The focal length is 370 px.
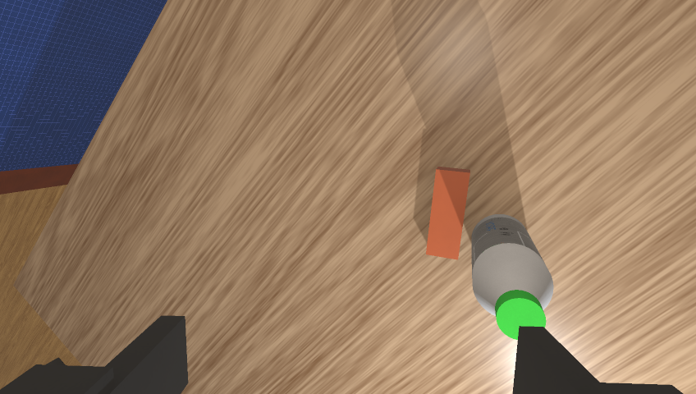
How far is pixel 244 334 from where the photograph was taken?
1.800 feet

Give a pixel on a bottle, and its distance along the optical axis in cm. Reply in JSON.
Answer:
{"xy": [509, 274], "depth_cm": 27.2}

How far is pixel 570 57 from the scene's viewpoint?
36.3cm

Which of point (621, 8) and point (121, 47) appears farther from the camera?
point (121, 47)

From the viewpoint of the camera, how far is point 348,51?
1.403ft

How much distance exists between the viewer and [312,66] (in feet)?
1.456

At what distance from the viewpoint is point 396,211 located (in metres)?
0.444

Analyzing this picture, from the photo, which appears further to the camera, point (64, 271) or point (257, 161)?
point (64, 271)

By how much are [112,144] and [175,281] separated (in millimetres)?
226

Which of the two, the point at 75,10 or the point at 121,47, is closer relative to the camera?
the point at 75,10

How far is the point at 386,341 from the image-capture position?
479 millimetres

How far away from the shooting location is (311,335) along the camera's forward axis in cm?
51.3

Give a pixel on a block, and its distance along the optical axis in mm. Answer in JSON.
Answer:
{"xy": [447, 212], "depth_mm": 397}

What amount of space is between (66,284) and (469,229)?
67.8 centimetres

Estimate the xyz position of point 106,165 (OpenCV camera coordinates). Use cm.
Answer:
(-37.1, -4.9, 57.1)

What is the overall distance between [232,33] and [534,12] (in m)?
0.345

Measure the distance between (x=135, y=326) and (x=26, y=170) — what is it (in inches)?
30.94

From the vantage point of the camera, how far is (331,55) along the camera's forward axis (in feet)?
1.426

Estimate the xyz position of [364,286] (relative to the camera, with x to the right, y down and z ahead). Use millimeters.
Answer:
(21, 115, 475)
